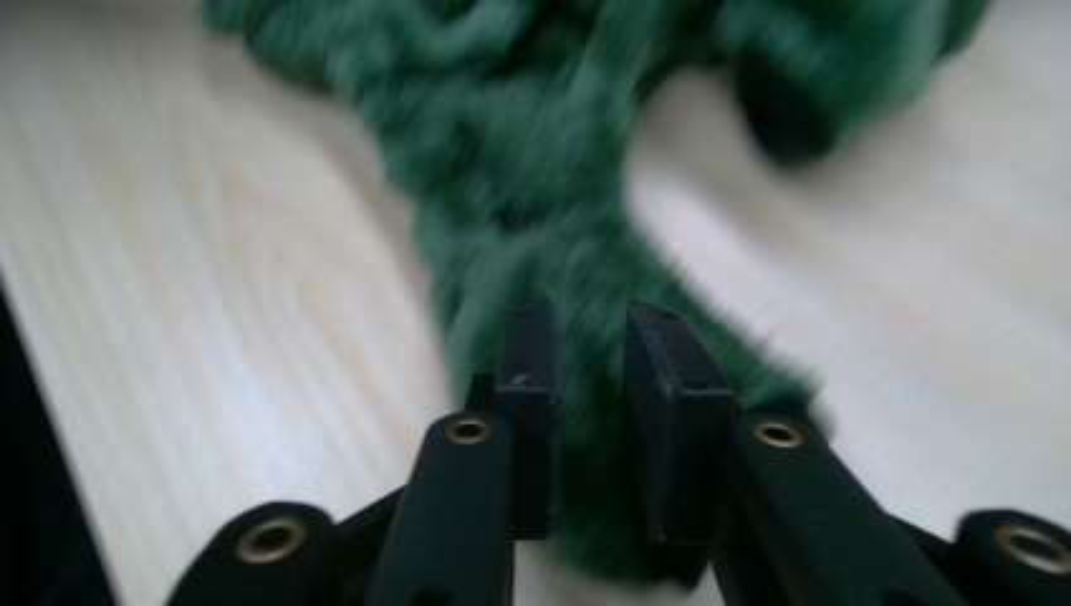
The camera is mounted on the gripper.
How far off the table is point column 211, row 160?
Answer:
It's 0.0 centimeters up.
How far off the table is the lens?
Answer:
It's 13.1 centimeters up.
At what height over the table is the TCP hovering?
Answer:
The tips are 2.8 centimeters up.
